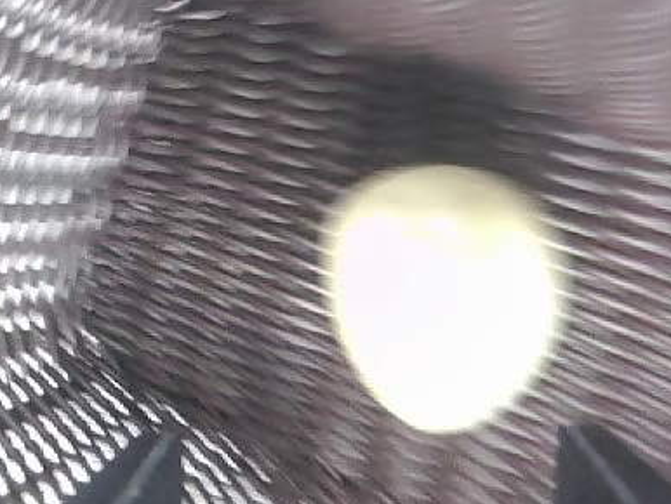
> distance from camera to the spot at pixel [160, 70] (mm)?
The depth is 239mm.
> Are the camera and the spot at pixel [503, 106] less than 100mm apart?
No.
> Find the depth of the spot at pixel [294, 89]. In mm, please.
226mm, roughly.
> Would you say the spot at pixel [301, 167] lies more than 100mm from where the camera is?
Yes.
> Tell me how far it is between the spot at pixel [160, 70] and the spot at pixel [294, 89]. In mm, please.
Straight line: 39mm.
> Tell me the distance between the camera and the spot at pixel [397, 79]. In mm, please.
It's about 217mm away.
